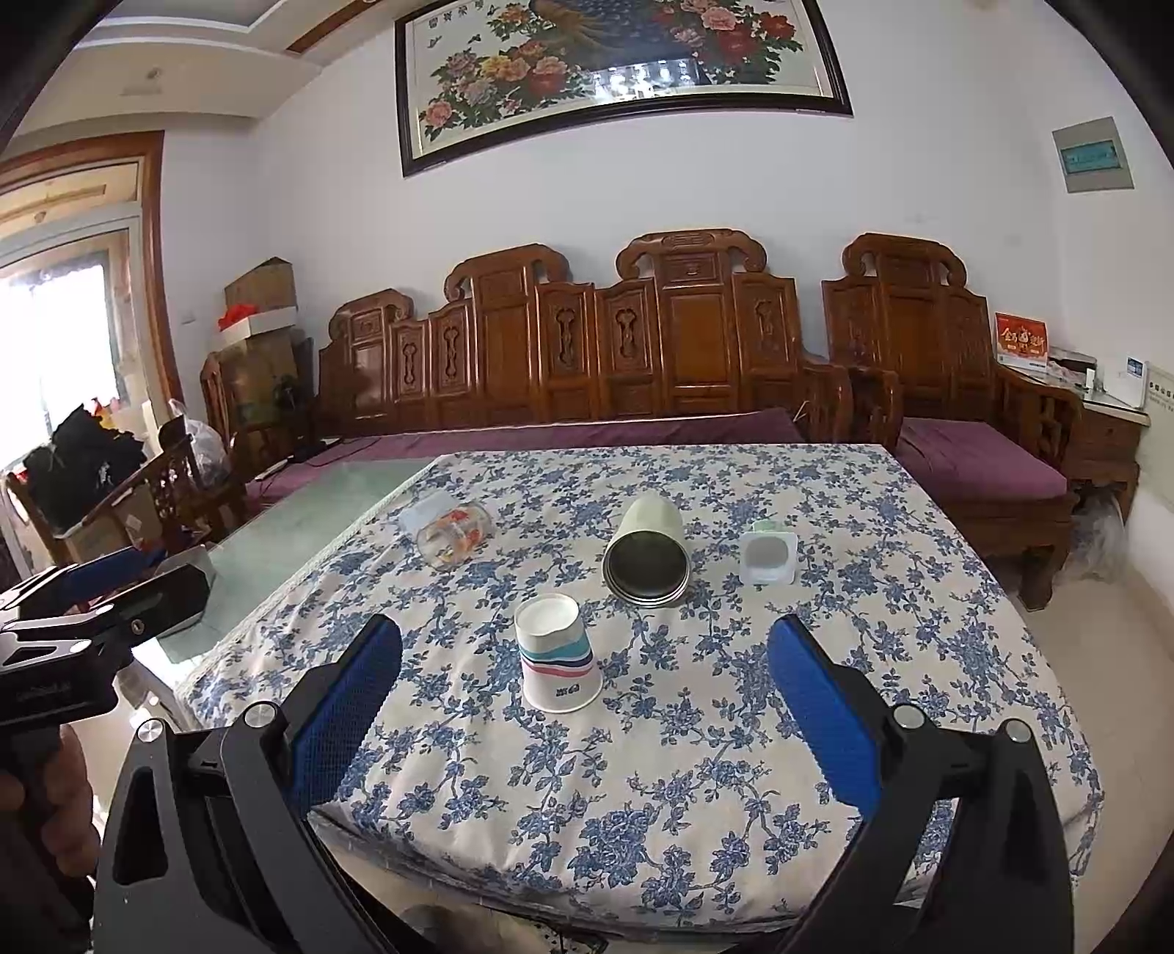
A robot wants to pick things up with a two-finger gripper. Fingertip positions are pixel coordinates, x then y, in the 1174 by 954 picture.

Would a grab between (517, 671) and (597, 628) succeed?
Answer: Yes

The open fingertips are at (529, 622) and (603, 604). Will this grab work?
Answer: No

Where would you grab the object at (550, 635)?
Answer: [[508, 654], [599, 633]]

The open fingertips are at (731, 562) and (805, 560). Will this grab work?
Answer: Yes

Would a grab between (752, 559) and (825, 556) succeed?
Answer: No

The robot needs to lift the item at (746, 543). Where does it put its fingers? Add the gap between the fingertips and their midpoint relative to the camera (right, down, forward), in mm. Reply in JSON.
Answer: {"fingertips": [[730, 559], [805, 559]], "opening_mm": 86, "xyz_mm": [203, 71, 466]}

